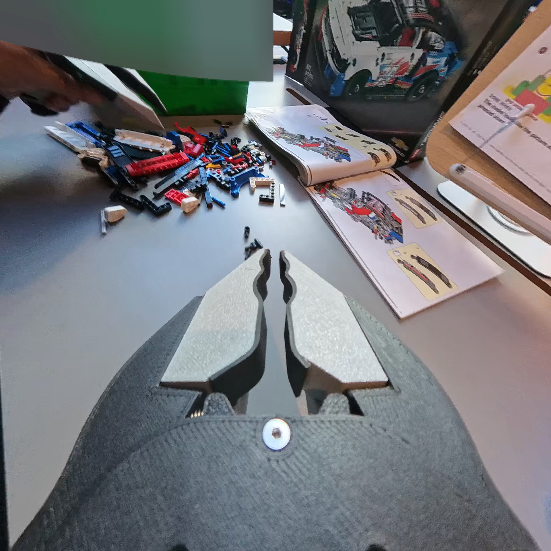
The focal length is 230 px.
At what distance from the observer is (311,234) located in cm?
32.6

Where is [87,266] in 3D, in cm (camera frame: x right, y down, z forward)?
(-20.4, -1.0, 25.2)

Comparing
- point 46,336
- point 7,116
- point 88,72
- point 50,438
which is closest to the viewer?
point 50,438

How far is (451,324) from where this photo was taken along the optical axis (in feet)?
0.895

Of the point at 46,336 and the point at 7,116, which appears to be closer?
the point at 46,336

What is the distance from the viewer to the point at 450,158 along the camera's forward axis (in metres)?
0.345

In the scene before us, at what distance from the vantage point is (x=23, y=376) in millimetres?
191

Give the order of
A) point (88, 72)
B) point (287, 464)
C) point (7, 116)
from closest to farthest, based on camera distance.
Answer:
1. point (287, 464)
2. point (88, 72)
3. point (7, 116)

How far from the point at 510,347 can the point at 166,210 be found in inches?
17.74

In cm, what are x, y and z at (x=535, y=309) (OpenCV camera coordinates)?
(34.0, 4.5, 30.3)

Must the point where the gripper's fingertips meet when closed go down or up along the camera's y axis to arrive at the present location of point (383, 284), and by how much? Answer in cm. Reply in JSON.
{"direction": "down", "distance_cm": 2.5}

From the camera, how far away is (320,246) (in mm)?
315

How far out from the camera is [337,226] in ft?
1.094

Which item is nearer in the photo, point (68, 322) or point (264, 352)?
point (264, 352)

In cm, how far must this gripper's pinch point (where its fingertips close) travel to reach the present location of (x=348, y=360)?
9.4

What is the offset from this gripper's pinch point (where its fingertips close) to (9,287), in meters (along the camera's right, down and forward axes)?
(-0.262, 0.026, 0.076)

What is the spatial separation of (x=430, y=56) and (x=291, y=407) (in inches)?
21.79

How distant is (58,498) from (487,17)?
22.34 inches

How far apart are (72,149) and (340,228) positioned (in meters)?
0.418

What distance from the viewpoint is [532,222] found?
288mm

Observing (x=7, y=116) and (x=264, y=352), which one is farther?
(x=7, y=116)

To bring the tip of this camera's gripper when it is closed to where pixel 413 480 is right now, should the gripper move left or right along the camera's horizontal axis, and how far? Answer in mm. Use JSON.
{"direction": "right", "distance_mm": 26}

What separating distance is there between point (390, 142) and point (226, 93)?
341mm

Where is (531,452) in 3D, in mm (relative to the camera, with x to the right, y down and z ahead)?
(233, 160, 210)

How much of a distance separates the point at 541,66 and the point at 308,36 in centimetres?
48.0

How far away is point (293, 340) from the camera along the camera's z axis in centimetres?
7.7

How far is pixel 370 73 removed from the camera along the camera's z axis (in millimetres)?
464
